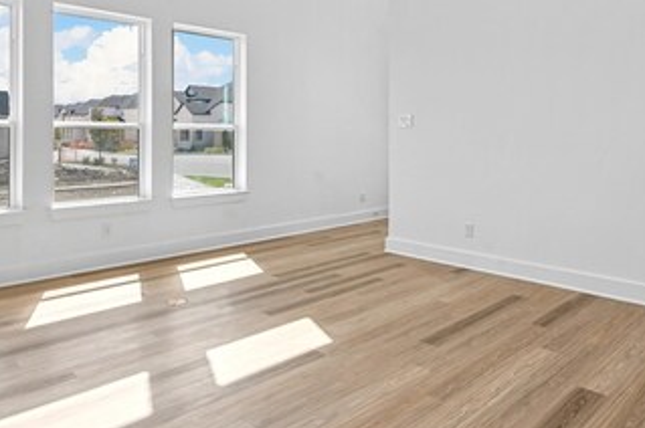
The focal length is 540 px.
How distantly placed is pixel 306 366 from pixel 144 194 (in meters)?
2.98

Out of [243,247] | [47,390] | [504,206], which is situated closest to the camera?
[47,390]

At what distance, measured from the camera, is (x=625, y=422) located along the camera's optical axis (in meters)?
2.26

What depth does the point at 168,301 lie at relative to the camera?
395 centimetres

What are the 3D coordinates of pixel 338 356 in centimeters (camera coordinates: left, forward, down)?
(-10, 296, 72)

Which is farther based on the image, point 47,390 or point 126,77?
point 126,77

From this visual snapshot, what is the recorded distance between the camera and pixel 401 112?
5.10m

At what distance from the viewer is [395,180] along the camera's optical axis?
525 centimetres

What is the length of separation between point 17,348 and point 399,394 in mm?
2102

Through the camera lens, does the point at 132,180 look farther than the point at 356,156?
No

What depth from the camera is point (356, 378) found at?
2704mm

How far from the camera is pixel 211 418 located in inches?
93.8

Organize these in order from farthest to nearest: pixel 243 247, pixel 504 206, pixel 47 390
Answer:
pixel 243 247, pixel 504 206, pixel 47 390

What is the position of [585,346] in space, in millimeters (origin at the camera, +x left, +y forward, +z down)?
(-1449, 3031, 706)

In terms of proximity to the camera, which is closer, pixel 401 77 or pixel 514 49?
pixel 514 49

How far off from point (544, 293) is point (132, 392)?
2.82m

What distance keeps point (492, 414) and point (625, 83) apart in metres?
2.58

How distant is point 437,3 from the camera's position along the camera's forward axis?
4.68 m

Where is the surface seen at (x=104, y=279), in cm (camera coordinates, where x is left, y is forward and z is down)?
(171, 453, 48)

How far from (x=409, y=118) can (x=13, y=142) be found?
3350 mm

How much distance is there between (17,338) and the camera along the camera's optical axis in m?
3.33

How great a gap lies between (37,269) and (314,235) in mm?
2828

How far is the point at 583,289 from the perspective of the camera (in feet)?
13.1
